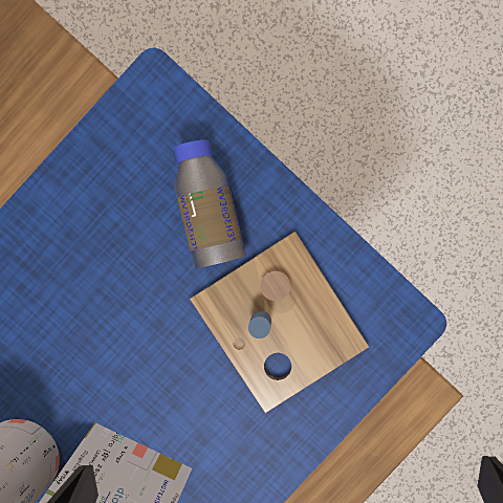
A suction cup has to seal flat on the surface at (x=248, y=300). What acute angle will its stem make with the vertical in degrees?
~0 deg.
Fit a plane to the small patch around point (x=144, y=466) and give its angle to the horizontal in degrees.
~64 deg.
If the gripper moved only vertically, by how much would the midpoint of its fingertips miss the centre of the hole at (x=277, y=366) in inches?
~2.8 inches.
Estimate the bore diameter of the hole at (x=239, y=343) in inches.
~0.4 inches.
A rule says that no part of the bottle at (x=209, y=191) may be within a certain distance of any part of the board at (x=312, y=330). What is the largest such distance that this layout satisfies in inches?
~0.3 inches.
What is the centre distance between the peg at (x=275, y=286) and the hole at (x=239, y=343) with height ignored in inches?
~2.4 inches.
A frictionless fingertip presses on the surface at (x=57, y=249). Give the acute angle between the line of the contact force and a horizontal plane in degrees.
~90 deg.
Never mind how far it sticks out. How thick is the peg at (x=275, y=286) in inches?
~1.0 inches.
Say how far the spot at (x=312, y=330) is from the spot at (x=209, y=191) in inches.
~6.1 inches.
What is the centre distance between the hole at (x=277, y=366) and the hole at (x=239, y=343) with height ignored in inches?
~1.6 inches.
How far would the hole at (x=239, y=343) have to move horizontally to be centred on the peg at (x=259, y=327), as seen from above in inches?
~1.1 inches.
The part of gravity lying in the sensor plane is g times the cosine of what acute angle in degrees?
~85 deg.
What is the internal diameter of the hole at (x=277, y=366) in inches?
~1.0 inches.
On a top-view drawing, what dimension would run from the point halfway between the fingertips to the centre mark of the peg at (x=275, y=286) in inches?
~0.4 inches.
